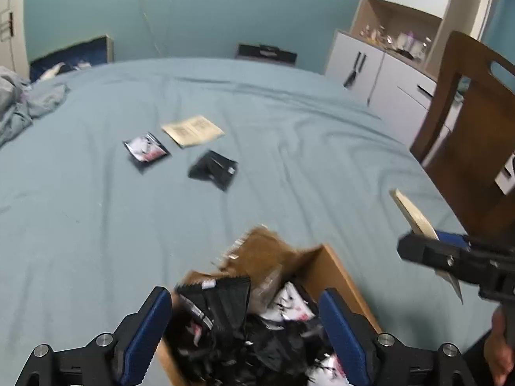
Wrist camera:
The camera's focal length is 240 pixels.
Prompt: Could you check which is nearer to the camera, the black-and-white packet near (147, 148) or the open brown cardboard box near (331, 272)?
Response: The open brown cardboard box.

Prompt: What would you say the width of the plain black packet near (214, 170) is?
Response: Approx. 4.4 cm.

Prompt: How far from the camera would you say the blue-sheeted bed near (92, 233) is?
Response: Approx. 26.4 cm.

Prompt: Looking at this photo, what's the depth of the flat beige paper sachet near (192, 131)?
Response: Approx. 42.4 cm.

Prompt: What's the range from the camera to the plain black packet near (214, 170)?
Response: Approx. 34.9 cm.

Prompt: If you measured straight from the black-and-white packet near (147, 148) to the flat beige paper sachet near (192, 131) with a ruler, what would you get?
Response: Approx. 11.4 cm.

